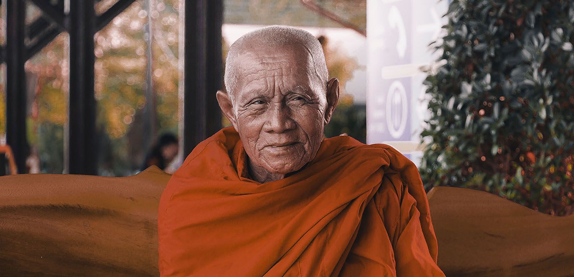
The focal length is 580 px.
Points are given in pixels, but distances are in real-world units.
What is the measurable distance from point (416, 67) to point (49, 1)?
274cm

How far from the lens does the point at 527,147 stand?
2.68 meters

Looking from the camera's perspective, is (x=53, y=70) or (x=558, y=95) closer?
(x=558, y=95)

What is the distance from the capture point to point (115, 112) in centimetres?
1662

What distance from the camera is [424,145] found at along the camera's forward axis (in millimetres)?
3600

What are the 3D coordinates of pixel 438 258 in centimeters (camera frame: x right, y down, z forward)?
(50, 40, 193)

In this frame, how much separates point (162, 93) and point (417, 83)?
41.2 ft

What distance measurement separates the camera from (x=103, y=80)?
53.5 feet

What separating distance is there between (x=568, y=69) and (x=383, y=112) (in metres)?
1.67

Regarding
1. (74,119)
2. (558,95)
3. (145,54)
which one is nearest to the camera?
(558,95)

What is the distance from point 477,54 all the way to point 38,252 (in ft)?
7.05

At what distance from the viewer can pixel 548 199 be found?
274 centimetres

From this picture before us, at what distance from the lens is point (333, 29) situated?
11.3 m

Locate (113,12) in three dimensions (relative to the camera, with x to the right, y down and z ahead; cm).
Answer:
(-126, -92, 423)

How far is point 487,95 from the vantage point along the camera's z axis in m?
2.73

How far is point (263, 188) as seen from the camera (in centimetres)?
127

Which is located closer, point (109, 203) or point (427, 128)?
point (109, 203)

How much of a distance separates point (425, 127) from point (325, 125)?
1.85 meters

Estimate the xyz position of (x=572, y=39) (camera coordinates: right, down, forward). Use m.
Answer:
(1.33, -0.46, 2.72)

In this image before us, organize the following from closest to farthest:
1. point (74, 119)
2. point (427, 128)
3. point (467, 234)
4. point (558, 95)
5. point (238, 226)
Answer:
point (238, 226) < point (467, 234) < point (558, 95) < point (427, 128) < point (74, 119)

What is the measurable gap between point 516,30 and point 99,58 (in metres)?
14.3

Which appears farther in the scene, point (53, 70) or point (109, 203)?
point (53, 70)

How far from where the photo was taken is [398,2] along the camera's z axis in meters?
4.05
